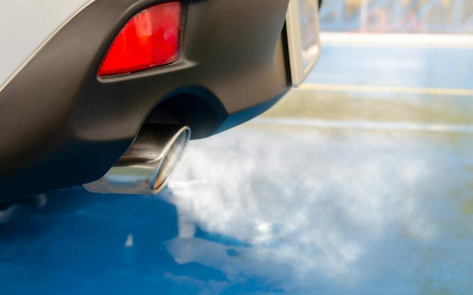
How much is the distance from the exhaust pipe at (145, 162) to pixel (171, 53) in m? Leave out the unit.
Answer: 0.145
How much is the distance from pixel (58, 100) to pixel (101, 187) in m? Leave out the unit.
Answer: 0.213
Depth reading at the exhaust pipe at (145, 162) in m? Leave out the unit.
Answer: 1.074
Depth estimate for pixel (58, 100), please. Use m. Leave out the unit.
Answer: 0.927
What's the distance to pixel (171, 53) from the camera position in m? Leave out the unit.
Answer: 1.005
Pixel (101, 187) closer than 2 metres to the lens?
Answer: Yep
How much distance separates the camera from pixel (148, 167) in m? Leave out the unit.
Answer: 1.068
